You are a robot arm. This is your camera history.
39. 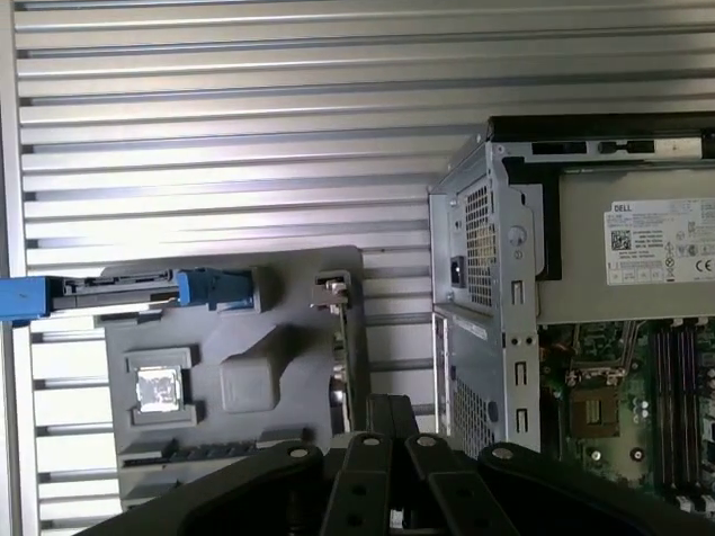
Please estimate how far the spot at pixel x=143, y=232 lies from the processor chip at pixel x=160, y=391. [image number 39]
13.3 cm
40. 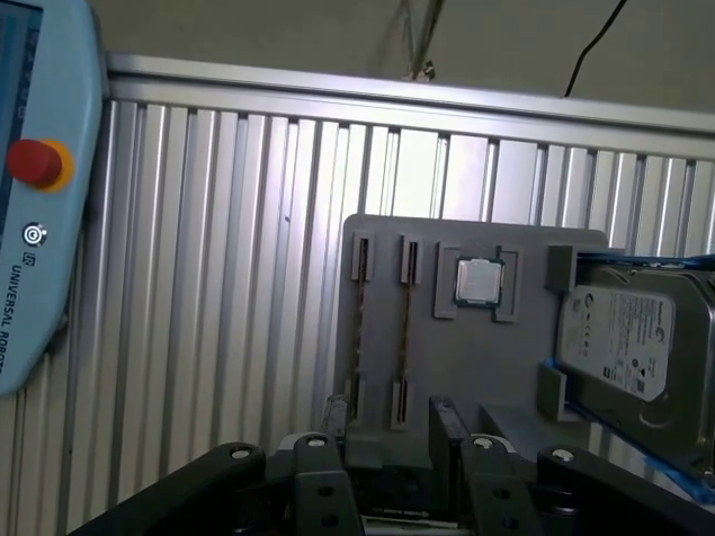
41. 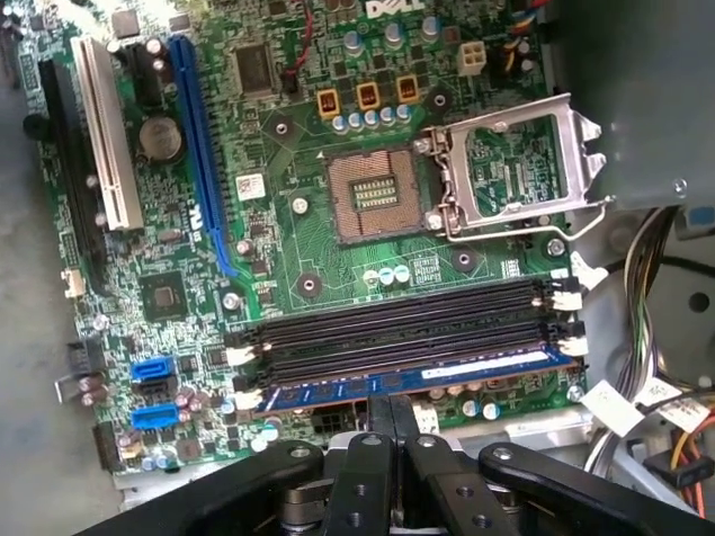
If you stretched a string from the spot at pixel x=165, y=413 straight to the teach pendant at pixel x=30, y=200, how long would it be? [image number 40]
18.8 cm
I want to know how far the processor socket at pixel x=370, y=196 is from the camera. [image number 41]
21.0 cm
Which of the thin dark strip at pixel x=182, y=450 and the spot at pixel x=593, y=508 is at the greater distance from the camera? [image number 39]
the thin dark strip at pixel x=182, y=450
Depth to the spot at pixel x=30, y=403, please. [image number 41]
19.1 cm
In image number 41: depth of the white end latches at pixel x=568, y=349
19.5 cm
